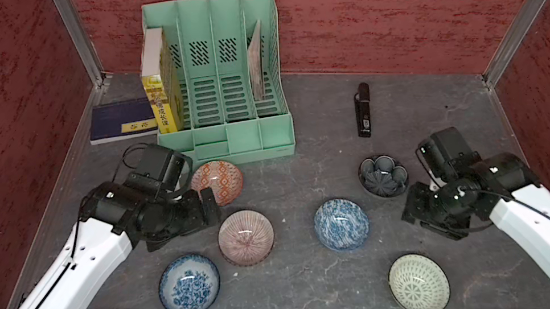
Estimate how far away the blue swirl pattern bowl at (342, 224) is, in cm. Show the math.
Opposite edges: (342, 199), (342, 250)
Actual span ≈ 10.9 cm
Span in the image = 250 − 199 = 51 px
Focal length ≈ 410 px
Distance from the camera = focal length × actual span / span in the image = 410 × 10.9 / 51 = 87.6 cm
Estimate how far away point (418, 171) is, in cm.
103.6
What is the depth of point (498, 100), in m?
1.246
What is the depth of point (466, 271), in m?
0.875
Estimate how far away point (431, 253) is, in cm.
90.0
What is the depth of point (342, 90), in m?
1.203
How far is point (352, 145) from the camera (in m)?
1.081
